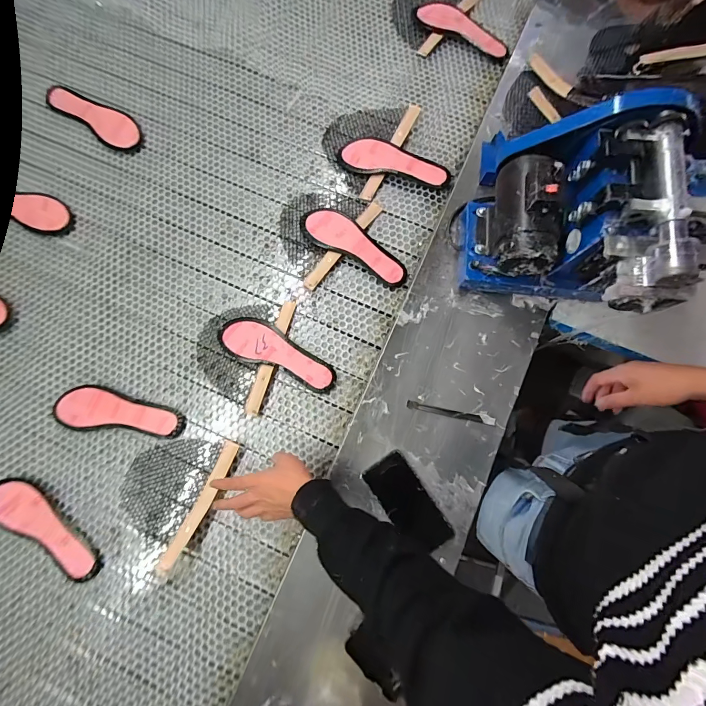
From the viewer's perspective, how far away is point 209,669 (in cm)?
56.6

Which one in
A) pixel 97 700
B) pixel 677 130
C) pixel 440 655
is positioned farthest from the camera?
pixel 97 700

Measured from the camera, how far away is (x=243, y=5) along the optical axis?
2.605 feet

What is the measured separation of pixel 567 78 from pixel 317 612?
1114 mm

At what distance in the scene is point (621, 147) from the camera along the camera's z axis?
45.3cm

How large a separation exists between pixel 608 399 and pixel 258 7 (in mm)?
1056

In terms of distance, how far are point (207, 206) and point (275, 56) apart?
1.250ft

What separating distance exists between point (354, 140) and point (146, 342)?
58.5 centimetres

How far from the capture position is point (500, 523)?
541mm

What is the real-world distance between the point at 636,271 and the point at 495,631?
0.44m

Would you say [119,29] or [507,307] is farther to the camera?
[119,29]

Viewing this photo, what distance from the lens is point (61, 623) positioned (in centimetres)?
58.7

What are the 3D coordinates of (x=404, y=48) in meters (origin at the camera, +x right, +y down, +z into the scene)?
(0.114, -0.669, 0.777)

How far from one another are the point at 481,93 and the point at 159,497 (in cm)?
101.7

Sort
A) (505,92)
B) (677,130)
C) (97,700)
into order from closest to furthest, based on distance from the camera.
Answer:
(677,130) < (97,700) < (505,92)

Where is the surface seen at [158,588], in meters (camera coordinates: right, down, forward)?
(-0.327, 0.395, 0.594)

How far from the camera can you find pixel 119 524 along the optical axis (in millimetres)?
614

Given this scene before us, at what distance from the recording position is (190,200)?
72.2cm

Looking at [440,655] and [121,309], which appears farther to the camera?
[121,309]

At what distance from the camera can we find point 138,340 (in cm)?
67.3

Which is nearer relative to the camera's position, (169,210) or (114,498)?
(114,498)

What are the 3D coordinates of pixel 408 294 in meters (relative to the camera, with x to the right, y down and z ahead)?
(0.101, -0.108, 0.647)

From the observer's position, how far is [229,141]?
74.5 centimetres
